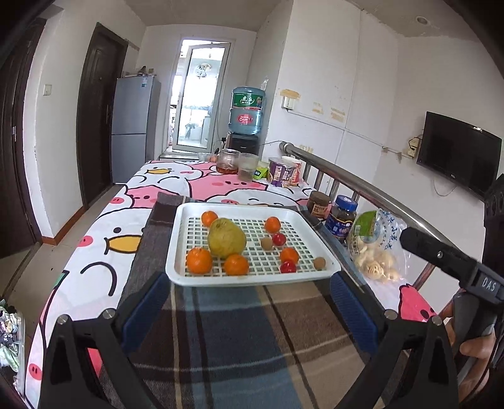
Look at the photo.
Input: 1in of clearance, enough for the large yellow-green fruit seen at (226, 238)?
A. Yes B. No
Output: B. No
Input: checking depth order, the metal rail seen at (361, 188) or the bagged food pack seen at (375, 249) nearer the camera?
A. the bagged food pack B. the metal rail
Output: A. the bagged food pack
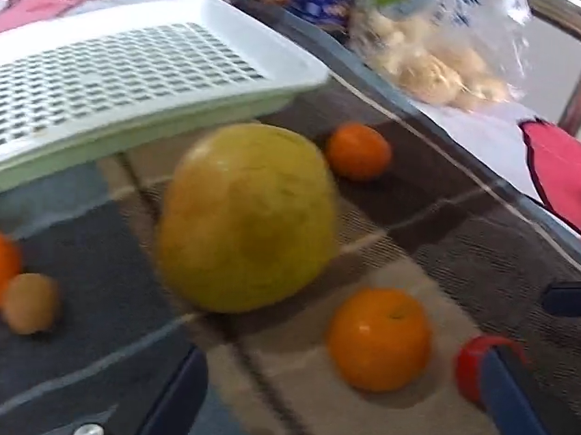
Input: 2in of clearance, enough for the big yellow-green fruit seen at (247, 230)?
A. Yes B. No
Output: B. No
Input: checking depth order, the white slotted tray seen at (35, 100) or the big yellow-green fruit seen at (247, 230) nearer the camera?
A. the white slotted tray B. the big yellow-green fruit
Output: B. the big yellow-green fruit
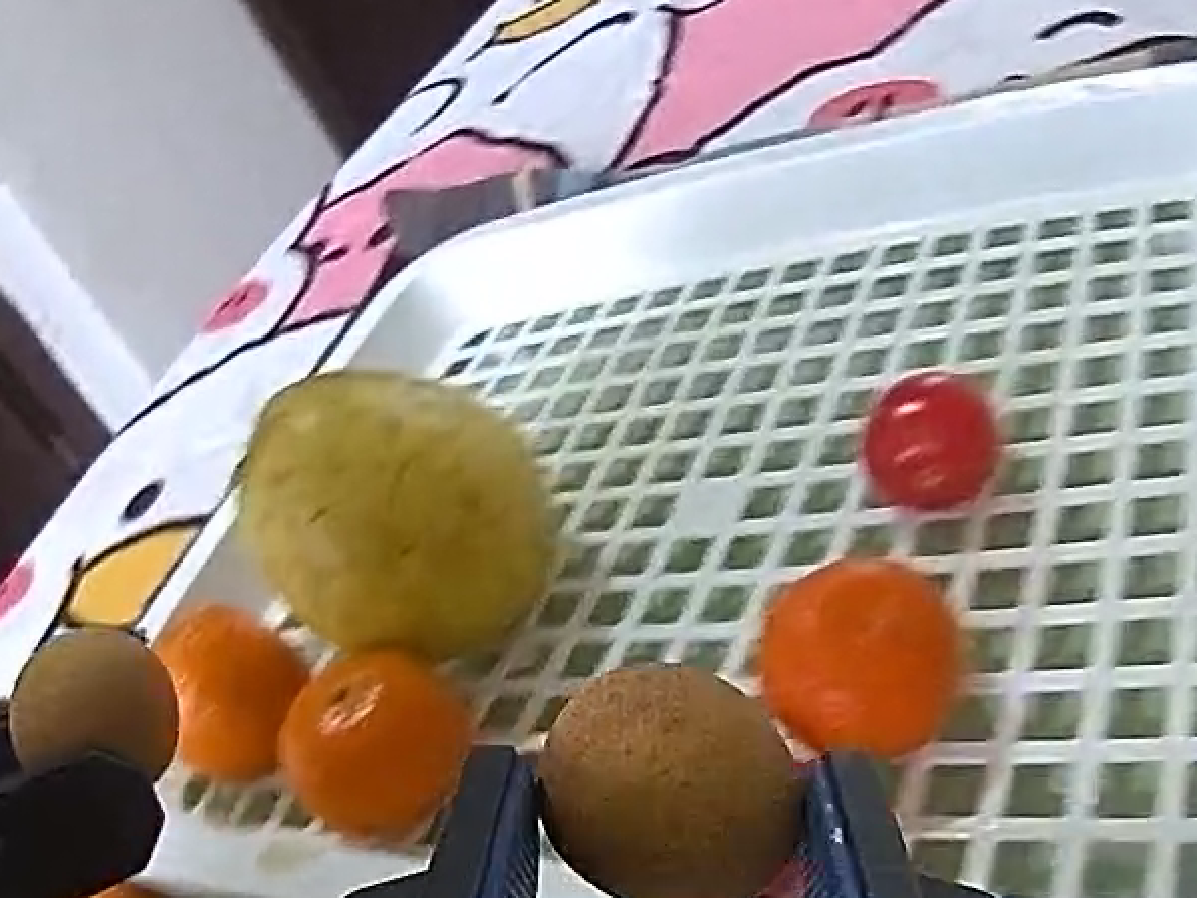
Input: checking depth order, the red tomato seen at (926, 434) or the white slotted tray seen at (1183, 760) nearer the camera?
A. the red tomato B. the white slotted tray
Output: B. the white slotted tray
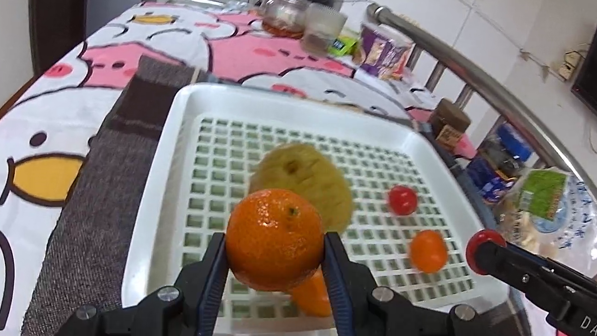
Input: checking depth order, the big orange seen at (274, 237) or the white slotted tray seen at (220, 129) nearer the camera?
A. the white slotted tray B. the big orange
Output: B. the big orange
